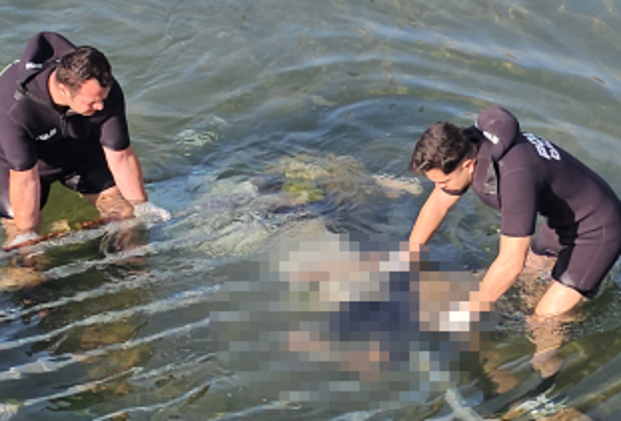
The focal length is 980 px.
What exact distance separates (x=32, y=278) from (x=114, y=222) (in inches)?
31.5

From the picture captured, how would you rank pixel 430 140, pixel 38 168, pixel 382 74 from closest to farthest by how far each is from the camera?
pixel 430 140
pixel 38 168
pixel 382 74

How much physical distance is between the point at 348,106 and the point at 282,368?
367cm

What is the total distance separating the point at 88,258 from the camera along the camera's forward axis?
7.07m

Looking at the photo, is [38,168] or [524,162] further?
[38,168]

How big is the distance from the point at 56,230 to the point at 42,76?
4.63ft

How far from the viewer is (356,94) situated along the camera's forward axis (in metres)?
9.00

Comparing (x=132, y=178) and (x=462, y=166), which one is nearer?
(x=462, y=166)

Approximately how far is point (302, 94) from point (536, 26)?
258cm

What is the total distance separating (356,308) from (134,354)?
1466 millimetres

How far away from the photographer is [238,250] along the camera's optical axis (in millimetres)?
7101

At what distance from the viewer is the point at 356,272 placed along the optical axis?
235 inches

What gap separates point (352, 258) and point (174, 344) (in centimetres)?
130

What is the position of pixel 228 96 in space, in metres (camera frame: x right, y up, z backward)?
(-0.74, 1.03, -8.93)

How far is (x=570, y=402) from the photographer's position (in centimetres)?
598

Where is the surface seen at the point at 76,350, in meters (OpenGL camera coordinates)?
(-1.47, -0.88, -6.19)

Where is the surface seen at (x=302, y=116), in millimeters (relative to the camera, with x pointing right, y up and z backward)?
(-70, 835, -8736)

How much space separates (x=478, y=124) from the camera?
233 inches

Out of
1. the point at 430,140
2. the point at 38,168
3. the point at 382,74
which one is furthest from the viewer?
the point at 382,74

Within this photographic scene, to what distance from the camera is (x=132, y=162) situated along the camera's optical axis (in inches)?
275

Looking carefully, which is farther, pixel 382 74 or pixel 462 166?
pixel 382 74

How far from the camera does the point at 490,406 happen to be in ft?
19.6

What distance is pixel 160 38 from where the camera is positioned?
9.62 meters
